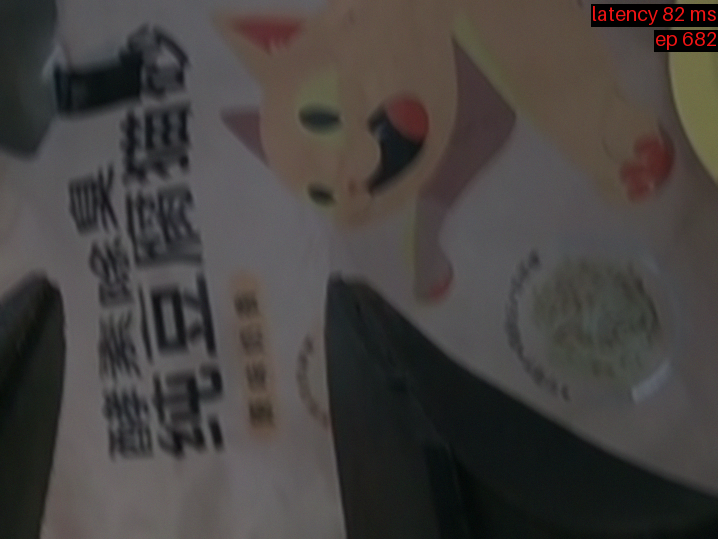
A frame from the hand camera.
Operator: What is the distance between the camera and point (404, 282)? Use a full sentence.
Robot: In this image, the depth of point (404, 282) is roughly 34 centimetres.
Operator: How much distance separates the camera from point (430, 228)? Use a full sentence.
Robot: The camera depth at point (430, 228) is 34 centimetres.
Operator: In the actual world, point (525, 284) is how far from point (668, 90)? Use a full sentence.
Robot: In the real scene, point (525, 284) and point (668, 90) are separated by 8 centimetres, point to point.
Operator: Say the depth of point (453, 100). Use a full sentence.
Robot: From the lens, point (453, 100) is about 33 centimetres away.
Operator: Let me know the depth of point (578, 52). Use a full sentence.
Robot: Seen from the camera, point (578, 52) lies at a depth of 33 centimetres.
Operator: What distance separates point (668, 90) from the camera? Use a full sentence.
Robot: The distance between the lens and point (668, 90) is 33 centimetres.
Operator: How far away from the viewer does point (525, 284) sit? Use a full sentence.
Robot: The distance from the camera to point (525, 284) is 33 centimetres.
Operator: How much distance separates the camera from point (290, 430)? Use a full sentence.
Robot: The estimated depth of point (290, 430) from the camera is 34 centimetres.
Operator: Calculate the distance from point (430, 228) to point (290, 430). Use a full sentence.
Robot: Point (430, 228) and point (290, 430) sit about 8 centimetres from each other.
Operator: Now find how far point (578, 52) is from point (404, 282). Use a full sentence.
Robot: The distance separating point (404, 282) and point (578, 52) is roughly 9 centimetres.
